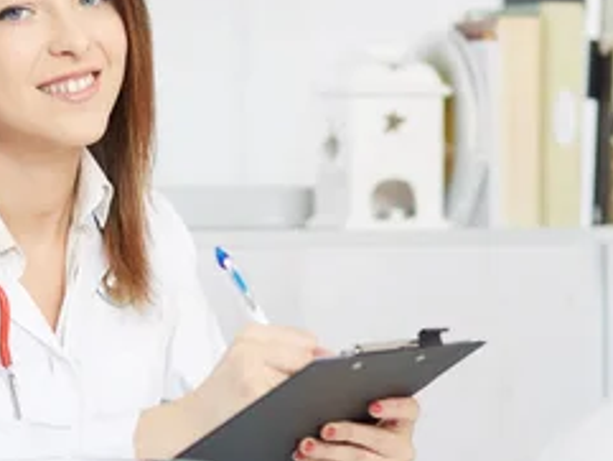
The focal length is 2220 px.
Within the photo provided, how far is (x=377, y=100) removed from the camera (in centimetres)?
310

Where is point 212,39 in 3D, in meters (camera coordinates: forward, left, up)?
(3.40, 0.14, 0.29)

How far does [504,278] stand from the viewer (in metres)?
3.57

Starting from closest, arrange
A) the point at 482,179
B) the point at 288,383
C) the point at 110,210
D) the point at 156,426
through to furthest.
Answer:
the point at 288,383, the point at 156,426, the point at 110,210, the point at 482,179

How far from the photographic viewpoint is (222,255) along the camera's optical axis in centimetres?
185

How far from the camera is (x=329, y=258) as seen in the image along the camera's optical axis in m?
3.47

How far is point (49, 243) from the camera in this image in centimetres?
225

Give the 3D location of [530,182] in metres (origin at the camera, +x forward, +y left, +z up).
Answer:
(3.17, -0.32, 0.07)

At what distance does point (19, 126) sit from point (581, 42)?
1217 millimetres

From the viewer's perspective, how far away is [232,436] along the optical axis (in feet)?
5.28

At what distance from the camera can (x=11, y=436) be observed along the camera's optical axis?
1.85m

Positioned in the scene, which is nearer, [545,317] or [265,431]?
[265,431]

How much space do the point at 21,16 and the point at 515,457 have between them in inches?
64.4

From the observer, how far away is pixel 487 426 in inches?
141

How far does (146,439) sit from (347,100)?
1.26 m

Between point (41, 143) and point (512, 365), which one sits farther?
point (512, 365)

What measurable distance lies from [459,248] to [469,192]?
1.33ft

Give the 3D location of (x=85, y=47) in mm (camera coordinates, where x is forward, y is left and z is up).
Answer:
(2149, 215, 178)

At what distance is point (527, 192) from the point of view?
3.17 m

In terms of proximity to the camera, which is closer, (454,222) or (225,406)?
(225,406)

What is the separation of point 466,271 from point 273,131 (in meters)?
0.39

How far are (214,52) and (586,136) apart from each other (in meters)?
0.60

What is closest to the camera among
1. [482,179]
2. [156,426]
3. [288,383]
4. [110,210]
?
[288,383]
